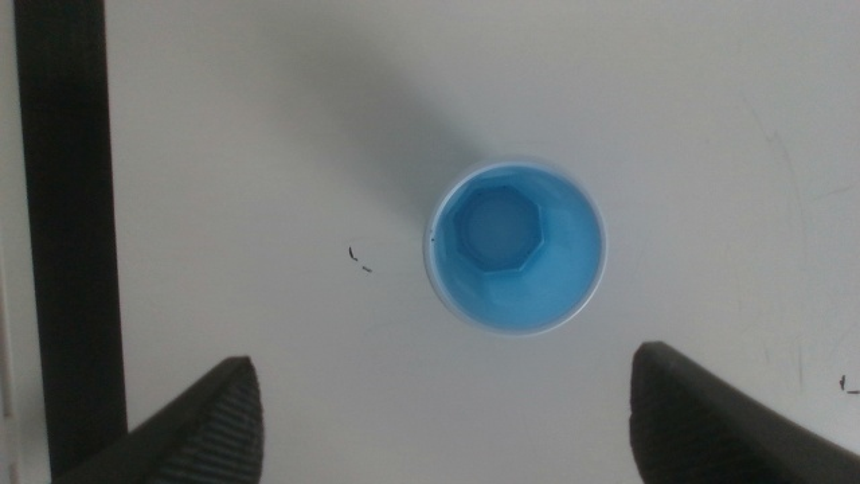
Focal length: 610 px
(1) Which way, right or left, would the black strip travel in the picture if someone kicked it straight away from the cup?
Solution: Left
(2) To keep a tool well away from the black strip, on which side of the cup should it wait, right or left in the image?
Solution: Right
